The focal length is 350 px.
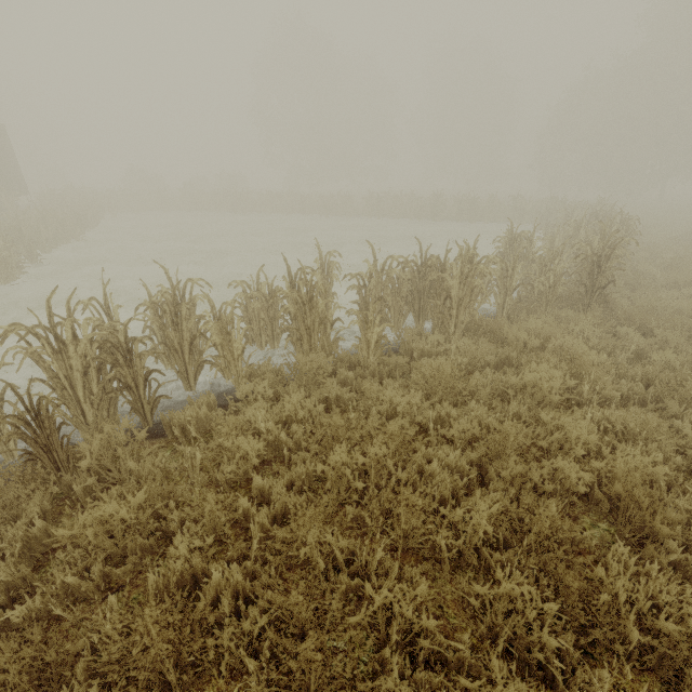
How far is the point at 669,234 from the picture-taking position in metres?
17.2

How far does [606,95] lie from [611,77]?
1416 millimetres

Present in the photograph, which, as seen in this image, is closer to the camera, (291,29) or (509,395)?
(509,395)

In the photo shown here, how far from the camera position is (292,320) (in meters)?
5.95

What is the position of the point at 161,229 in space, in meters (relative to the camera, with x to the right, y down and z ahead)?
(-12.03, -7.58, 22.58)

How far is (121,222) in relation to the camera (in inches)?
988

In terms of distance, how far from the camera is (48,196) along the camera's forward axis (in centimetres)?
2294

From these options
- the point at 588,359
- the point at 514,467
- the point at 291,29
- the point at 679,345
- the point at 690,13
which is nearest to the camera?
the point at 514,467

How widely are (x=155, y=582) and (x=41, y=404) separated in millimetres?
2132

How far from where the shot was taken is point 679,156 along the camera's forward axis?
98.4 ft

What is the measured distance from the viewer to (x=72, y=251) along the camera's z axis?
16.8 m

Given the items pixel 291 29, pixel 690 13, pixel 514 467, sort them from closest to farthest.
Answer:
1. pixel 514 467
2. pixel 690 13
3. pixel 291 29

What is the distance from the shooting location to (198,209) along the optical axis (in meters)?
30.8

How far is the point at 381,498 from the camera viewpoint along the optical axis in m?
3.49

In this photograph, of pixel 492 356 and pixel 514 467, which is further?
pixel 492 356

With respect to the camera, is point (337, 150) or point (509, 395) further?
point (337, 150)

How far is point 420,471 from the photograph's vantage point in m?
3.87

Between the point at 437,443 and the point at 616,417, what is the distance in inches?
92.5

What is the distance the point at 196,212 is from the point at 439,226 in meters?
20.8

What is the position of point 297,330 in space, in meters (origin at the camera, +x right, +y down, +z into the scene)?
(-0.78, -0.25, 5.60)
